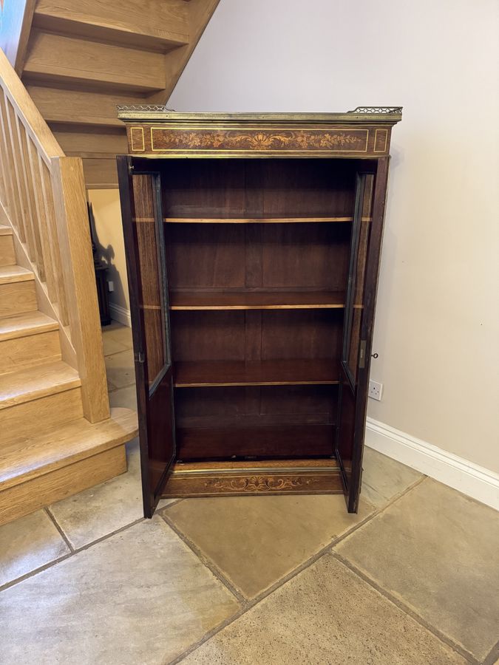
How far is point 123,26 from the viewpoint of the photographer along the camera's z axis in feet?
7.33

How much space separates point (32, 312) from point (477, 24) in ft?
7.89

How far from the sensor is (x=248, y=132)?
1.55m

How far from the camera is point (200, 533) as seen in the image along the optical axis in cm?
181

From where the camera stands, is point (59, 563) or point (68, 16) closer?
point (59, 563)

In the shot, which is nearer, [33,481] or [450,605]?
[450,605]

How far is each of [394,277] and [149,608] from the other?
5.53 feet

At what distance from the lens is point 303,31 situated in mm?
2104

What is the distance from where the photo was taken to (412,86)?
6.05ft

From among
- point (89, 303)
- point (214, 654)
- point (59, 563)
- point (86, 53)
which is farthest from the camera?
point (86, 53)

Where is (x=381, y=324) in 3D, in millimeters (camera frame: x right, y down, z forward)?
(658, -39, 2209)

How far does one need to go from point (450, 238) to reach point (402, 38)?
0.85 metres

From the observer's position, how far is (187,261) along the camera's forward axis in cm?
208

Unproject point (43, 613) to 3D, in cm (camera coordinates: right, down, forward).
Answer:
(-68, 93, 146)

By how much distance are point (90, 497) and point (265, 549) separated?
33.2 inches

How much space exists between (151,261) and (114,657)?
1.33 meters

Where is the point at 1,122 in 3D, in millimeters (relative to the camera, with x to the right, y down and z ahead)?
(-1261, -1071, 2248)

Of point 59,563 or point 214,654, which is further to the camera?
point 59,563

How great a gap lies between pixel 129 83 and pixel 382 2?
1.44 m

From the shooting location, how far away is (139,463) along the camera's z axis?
2.27 m

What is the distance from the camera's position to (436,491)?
2.06m

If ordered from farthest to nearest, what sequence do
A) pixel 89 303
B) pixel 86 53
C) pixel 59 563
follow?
pixel 86 53, pixel 89 303, pixel 59 563

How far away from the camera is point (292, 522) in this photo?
1864 mm
